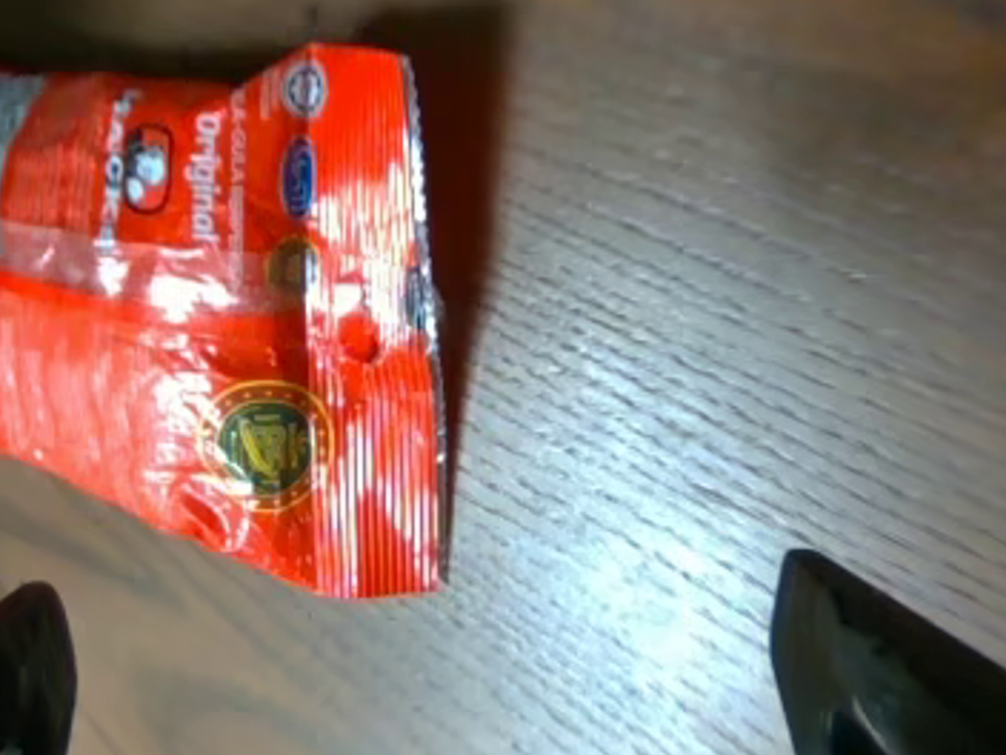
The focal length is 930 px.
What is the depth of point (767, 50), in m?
0.142
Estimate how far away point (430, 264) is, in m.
0.171
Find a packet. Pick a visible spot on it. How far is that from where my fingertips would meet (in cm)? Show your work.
Where the fingertips would meet: pixel (398, 649), depth ≈ 9.5 cm
Packet: pixel (175, 284), depth ≈ 18.4 cm
Ahead = object depth − fingertip depth = 18.4 − 9.5 = 8.9 cm
Right of the fingertips ≈ -4.4 cm
Down from the fingertips ≈ -3.9 cm
Total distance = √(ahead² + right² + down²) = √(8.9² + (-4.4)² + (-3.9)²) = 10.7 cm
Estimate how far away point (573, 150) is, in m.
0.163
